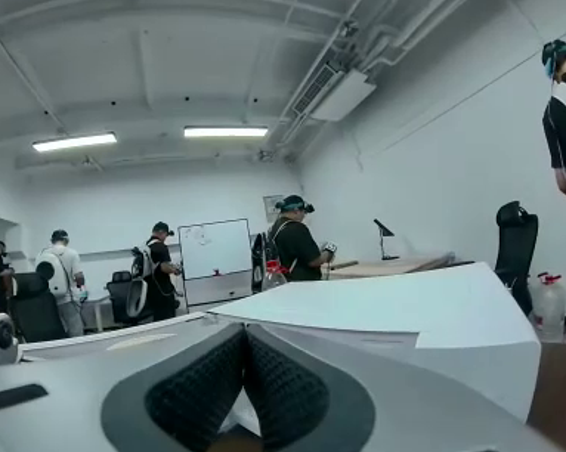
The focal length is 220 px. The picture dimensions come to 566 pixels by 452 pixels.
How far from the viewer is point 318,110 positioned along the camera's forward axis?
287.5 centimetres

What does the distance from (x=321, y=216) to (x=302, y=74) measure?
249.0 centimetres

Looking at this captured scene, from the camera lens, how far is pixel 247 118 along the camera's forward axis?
131.42 inches

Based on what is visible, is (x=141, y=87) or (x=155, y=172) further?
(x=155, y=172)

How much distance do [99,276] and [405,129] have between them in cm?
527.5

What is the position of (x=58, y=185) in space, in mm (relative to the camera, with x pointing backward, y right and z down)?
(-2990, -4273, -774)

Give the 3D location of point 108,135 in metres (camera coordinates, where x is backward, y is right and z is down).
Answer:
(-2.239, -2.225, -1.189)

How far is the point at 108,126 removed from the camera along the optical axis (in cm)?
254.8

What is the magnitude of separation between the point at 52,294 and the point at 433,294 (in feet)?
7.063

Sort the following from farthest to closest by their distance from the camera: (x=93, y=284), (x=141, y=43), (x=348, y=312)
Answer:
(x=93, y=284)
(x=141, y=43)
(x=348, y=312)

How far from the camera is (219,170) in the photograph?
4269 mm

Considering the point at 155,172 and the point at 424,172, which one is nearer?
the point at 424,172

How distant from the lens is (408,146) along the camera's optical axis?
2.485m

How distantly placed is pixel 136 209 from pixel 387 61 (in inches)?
173.69

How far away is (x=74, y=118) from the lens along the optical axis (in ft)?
7.435

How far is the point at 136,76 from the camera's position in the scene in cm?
215.0

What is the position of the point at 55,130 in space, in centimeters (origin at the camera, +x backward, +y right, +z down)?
(-216.1, -335.4, -144.2)

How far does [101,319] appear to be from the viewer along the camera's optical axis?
9.073 feet

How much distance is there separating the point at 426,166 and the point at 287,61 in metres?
2.168

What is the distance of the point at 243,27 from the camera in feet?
5.904

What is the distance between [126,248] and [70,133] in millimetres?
2179

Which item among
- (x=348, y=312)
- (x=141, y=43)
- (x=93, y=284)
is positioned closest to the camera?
(x=348, y=312)

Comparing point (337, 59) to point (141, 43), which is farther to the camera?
point (337, 59)
